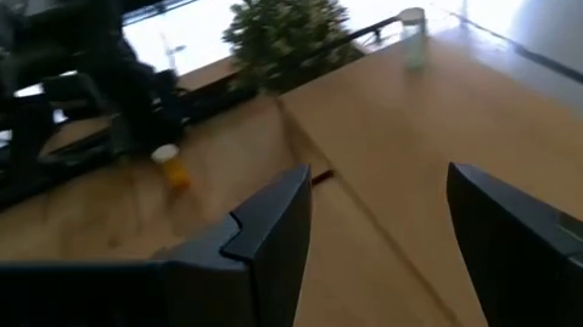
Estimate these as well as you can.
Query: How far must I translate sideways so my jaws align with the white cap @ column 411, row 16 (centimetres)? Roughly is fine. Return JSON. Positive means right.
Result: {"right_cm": 5}
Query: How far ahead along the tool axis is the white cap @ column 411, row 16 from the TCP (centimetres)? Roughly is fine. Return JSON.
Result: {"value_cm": 31}
